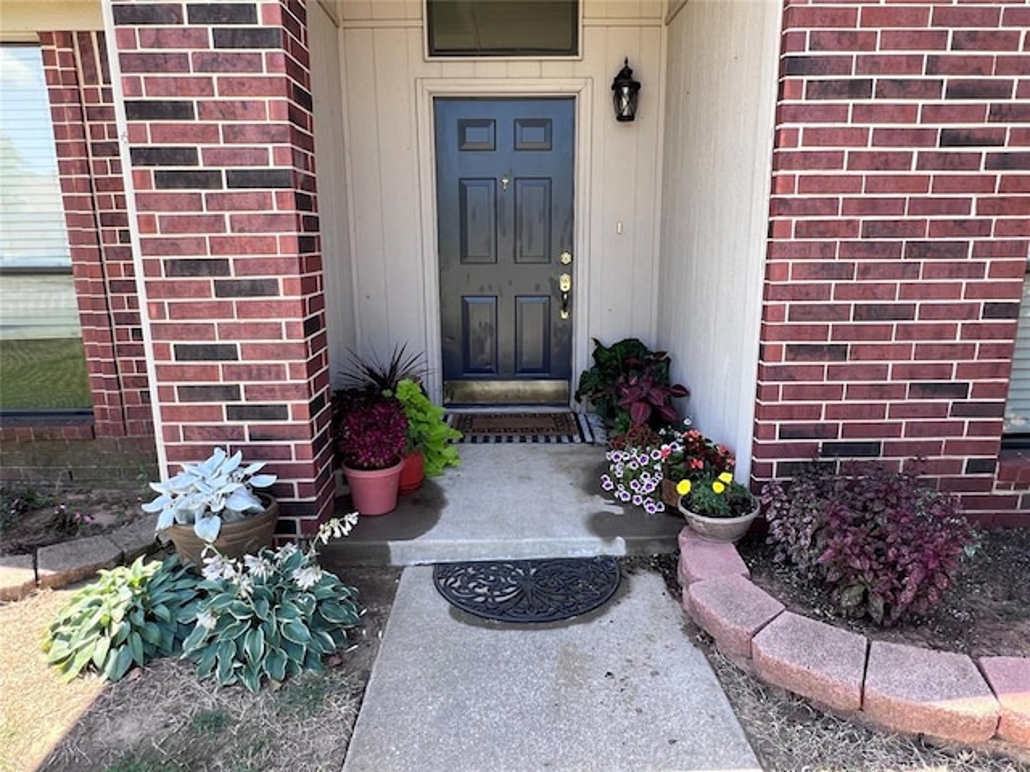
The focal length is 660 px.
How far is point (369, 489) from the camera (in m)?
2.924
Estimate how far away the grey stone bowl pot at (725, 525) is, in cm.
255.7
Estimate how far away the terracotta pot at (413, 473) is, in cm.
316.4
